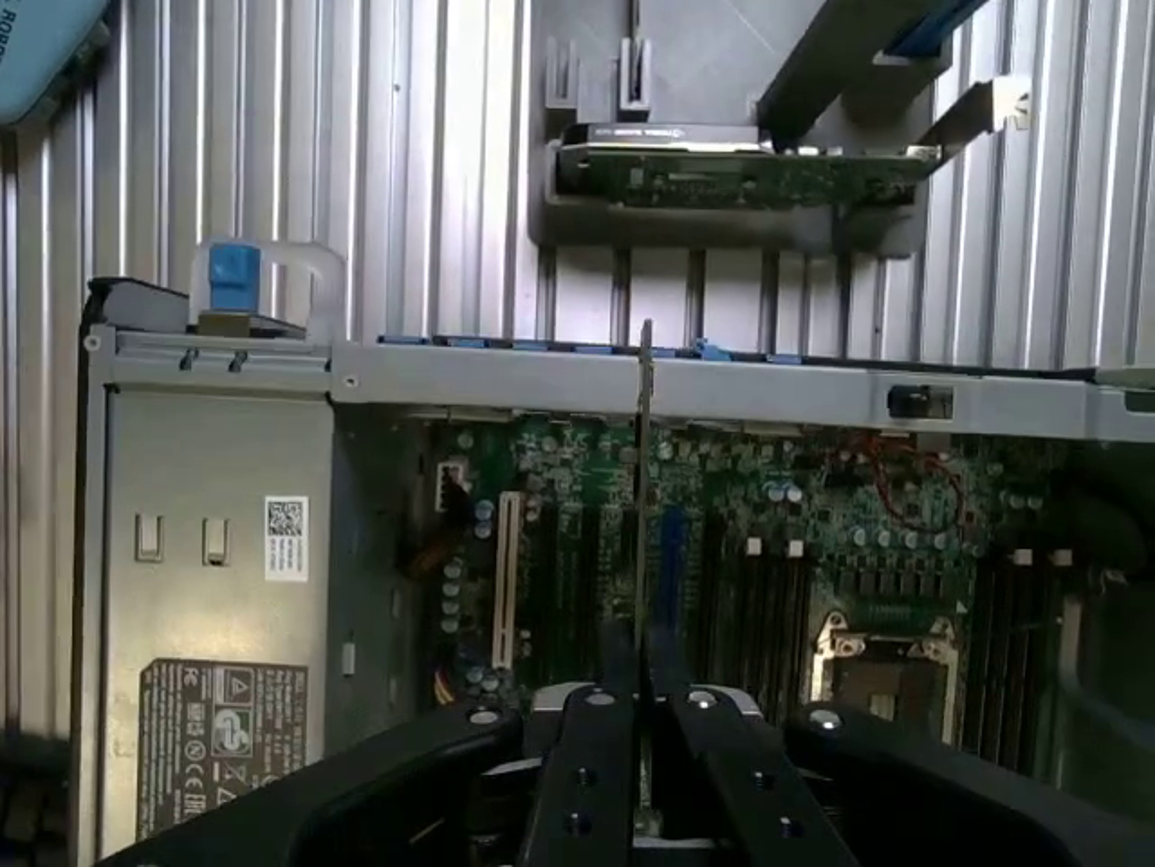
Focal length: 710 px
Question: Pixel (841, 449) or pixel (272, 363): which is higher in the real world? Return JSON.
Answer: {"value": "pixel (272, 363)"}

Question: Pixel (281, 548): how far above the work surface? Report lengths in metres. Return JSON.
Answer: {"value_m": 0.165}

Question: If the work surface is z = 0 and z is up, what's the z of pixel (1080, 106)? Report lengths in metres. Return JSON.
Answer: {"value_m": 0.000}

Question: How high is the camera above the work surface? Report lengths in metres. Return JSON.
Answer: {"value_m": 0.377}

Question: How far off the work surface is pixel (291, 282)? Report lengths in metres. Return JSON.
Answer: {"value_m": 0.000}

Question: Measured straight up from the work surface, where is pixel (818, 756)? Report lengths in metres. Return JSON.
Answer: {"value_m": 0.282}

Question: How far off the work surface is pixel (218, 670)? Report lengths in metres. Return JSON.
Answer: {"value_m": 0.165}

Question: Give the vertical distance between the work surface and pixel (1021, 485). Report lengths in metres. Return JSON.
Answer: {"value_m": 0.021}

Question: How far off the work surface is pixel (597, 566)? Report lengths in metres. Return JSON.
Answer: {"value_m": 0.019}

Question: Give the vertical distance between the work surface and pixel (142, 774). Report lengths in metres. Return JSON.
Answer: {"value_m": 0.166}

